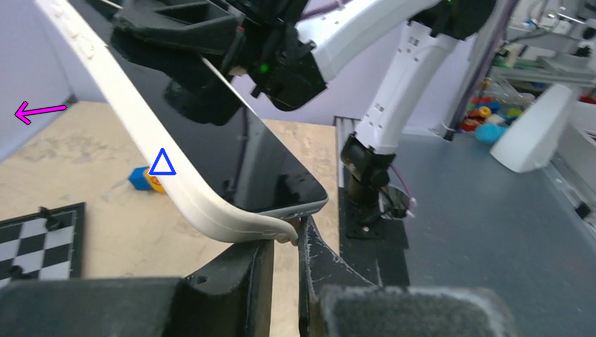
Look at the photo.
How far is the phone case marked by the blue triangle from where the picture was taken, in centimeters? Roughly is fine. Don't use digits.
Eight centimetres

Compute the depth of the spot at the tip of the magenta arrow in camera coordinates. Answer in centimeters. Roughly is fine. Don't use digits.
Sixty-eight centimetres

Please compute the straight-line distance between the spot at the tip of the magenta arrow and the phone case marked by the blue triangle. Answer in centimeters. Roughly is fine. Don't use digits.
Eighty-six centimetres

